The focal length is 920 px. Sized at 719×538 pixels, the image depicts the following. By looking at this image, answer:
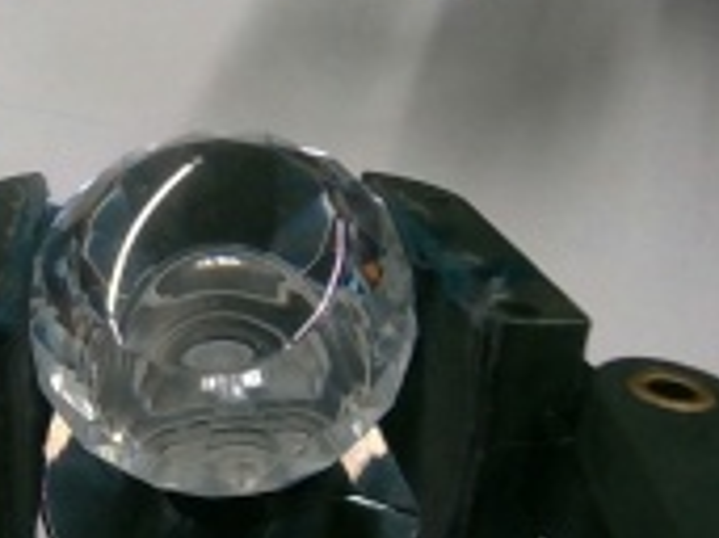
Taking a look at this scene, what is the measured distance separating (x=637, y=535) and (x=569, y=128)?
0.871 ft

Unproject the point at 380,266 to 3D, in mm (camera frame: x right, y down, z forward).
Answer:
(2, 0, 91)

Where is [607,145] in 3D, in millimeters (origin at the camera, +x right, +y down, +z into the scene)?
(77, -40, 321)

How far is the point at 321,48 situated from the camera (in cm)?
34.3

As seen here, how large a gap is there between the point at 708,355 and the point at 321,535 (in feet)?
0.649

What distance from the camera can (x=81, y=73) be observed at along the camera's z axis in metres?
0.331

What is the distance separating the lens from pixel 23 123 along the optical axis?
1.030ft

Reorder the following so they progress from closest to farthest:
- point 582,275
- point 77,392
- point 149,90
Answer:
point 77,392 < point 582,275 < point 149,90

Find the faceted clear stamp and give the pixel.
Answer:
[224,329]

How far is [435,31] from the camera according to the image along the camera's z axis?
351mm

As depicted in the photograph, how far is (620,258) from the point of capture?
29.4 centimetres

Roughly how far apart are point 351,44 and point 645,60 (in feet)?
0.328

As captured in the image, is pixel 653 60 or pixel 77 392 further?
pixel 653 60

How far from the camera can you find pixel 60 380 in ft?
0.269

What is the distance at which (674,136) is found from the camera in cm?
32.4

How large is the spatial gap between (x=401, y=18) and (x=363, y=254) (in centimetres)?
27.9

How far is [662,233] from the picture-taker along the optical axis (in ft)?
0.984
